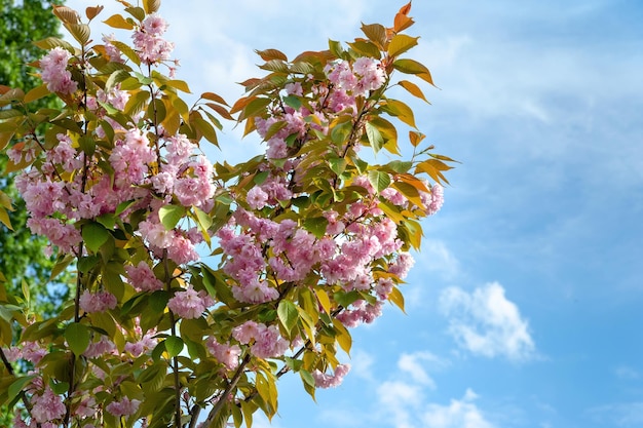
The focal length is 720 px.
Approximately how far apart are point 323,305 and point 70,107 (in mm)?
1104

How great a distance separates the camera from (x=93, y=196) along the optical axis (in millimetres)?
2400

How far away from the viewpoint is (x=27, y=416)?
10.0ft

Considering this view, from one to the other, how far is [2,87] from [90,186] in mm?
495

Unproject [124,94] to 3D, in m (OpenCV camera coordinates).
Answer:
(-0.72, -0.43, 2.61)

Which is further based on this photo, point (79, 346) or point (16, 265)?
point (16, 265)

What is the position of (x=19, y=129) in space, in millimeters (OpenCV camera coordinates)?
(-1020, -284, 2422)

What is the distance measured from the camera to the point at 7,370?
282cm

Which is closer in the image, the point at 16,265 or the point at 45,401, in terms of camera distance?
the point at 45,401

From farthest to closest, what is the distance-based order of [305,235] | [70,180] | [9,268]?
[9,268], [70,180], [305,235]

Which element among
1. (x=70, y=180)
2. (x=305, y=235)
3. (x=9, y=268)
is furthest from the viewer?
(x=9, y=268)

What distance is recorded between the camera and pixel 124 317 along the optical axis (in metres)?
2.52

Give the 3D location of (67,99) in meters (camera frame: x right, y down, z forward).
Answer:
(-0.87, -0.39, 2.46)

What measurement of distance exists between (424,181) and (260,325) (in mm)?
833

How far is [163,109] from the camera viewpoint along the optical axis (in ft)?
8.02

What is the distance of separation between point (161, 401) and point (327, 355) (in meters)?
0.67

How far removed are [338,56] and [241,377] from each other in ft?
4.06

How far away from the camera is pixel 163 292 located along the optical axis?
7.73ft

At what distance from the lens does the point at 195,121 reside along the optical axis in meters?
2.59

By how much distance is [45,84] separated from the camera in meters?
2.44

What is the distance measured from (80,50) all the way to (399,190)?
47.4 inches

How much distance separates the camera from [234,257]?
2.39m
